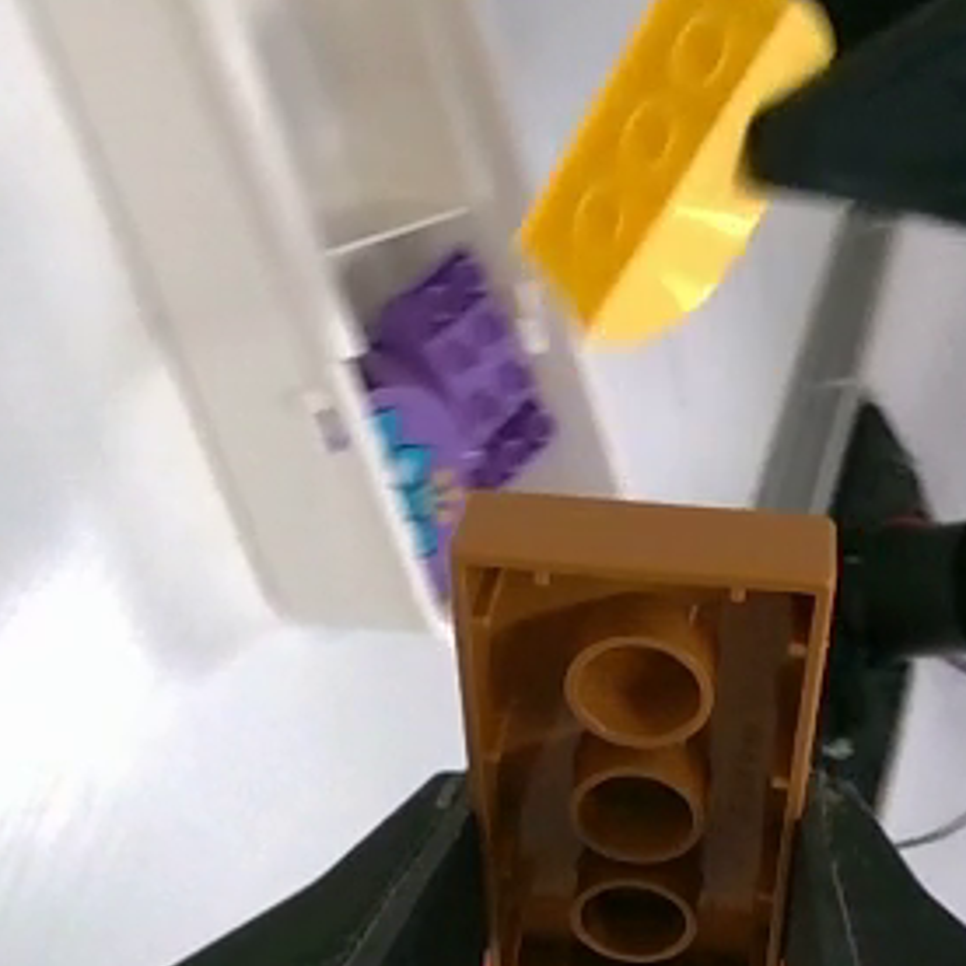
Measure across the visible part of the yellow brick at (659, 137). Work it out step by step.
Actual size ≈ 3.3 cm
Opposite edges: (595, 100), (761, 197)
Apparent size = √((761 - 595)² + (197 - 100)²) = 192 px
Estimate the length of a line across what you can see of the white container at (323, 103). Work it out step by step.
Actual size ≈ 10.7 cm
Opposite edges: (120, 240), (501, 121)
Apparent size = √((501 - 120)² + (240 - 121)²) = 399 px
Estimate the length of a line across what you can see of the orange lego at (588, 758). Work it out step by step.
Actual size ≈ 3.1 cm
Opposite edges: (471, 749), (806, 777)
Apparent size = √((806 - 471)² + (777 - 749)²) = 336 px
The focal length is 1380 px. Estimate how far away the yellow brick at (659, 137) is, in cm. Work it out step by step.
Distance = focal length × actual size / apparent size = 1380 × 3.3 / 192 = 23.7 cm
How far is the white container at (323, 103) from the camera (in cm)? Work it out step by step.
Distance = focal length × actual size / apparent size = 1380 × 10.7 / 399 = 37.0 cm
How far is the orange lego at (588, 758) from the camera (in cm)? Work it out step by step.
Distance = focal length × actual size / apparent size = 1380 × 3.1 / 336 = 12.7 cm
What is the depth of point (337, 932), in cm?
9.9
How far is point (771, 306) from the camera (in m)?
0.63
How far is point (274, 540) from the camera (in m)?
0.36
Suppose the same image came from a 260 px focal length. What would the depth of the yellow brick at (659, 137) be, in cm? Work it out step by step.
Distance = focal length × actual size / apparent size = 260 × 3.3 / 192 = 4.5 cm
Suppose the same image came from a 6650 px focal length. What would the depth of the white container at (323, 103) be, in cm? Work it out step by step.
Distance = focal length × actual size / apparent size = 6650 × 10.7 / 399 = 178.3 cm
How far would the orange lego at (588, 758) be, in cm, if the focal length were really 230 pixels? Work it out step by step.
Distance = focal length × actual size / apparent size = 230 × 3.1 / 336 = 2.1 cm
